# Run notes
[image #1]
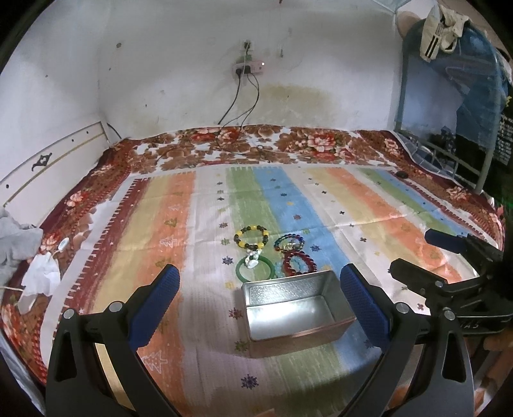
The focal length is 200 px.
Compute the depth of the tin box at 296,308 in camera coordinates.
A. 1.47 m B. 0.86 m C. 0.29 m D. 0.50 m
C. 0.29 m
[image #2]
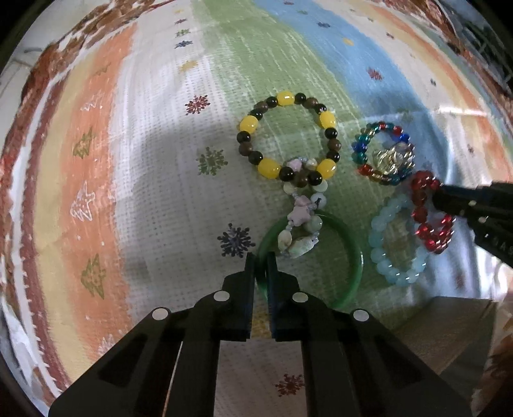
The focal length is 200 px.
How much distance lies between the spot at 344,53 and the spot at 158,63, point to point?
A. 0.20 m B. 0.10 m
A. 0.20 m
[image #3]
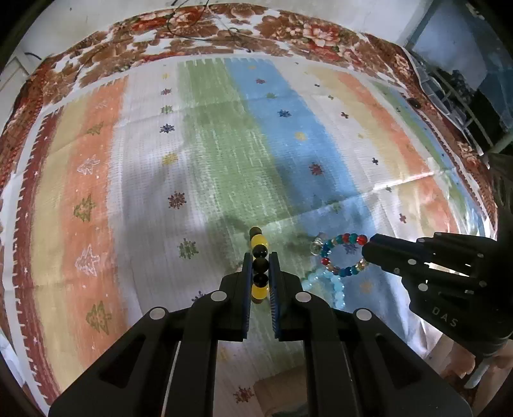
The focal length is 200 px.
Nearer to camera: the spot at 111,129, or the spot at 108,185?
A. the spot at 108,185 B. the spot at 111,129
A. the spot at 108,185
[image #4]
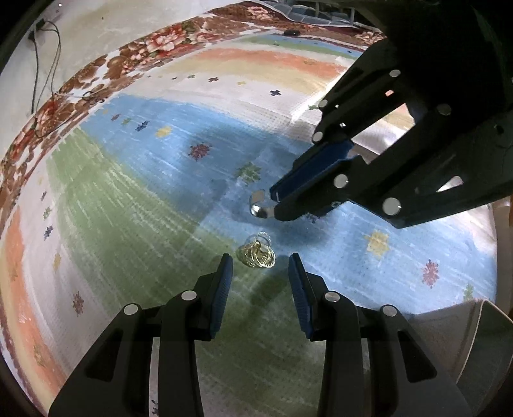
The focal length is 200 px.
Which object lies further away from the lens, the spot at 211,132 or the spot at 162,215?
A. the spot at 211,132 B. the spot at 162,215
A. the spot at 211,132
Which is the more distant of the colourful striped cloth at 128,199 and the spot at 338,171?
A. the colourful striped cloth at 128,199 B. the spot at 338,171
A. the colourful striped cloth at 128,199
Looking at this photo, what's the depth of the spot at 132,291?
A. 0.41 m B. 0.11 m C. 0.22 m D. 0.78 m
B. 0.11 m
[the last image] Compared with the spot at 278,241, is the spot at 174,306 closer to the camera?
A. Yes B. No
A. Yes
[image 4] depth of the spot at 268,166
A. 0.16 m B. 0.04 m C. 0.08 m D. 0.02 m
A. 0.16 m
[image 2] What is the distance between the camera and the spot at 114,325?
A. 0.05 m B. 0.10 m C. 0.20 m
B. 0.10 m
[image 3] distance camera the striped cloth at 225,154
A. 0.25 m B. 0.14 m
A. 0.25 m
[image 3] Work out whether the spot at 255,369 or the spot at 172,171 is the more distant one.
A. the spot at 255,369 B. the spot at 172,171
B. the spot at 172,171
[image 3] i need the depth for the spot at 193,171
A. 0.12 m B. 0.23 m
B. 0.23 m
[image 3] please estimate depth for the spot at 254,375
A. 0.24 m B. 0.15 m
B. 0.15 m
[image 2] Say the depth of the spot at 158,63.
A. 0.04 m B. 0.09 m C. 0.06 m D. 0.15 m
D. 0.15 m
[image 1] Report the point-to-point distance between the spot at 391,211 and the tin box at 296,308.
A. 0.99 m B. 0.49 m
B. 0.49 m
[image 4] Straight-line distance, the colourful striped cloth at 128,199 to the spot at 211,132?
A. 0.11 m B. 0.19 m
A. 0.11 m
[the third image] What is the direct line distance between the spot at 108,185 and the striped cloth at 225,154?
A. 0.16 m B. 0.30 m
A. 0.16 m
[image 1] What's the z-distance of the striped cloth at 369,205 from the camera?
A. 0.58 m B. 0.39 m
A. 0.58 m
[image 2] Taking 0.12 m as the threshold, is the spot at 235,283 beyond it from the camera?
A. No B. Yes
A. No
